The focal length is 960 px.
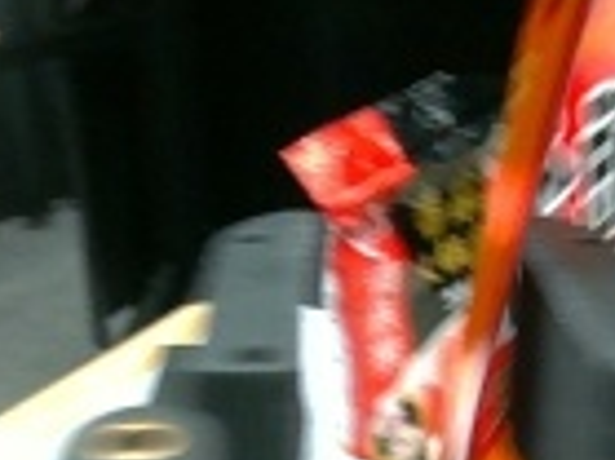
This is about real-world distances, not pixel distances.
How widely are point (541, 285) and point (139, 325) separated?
167.9 centimetres

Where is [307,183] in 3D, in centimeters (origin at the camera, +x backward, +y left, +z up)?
(-41.3, -0.1, 1.9)

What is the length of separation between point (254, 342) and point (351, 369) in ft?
1.20

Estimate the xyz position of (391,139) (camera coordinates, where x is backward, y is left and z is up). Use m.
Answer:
(-0.429, -0.037, 0.039)

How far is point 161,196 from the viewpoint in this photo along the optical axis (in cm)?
164.2

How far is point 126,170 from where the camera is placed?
5.372ft

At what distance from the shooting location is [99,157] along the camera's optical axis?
1606 mm

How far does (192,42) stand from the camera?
1583 mm

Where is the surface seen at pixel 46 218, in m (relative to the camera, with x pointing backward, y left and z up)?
(-2.867, 0.760, 0.025)

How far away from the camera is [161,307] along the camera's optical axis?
5.701 ft

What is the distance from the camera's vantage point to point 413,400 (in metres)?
0.47

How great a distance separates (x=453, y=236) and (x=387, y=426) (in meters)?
0.10

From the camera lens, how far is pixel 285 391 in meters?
0.08

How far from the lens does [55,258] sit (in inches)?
102.45

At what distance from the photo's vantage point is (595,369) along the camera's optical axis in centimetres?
7.8

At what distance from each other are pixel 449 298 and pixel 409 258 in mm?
35
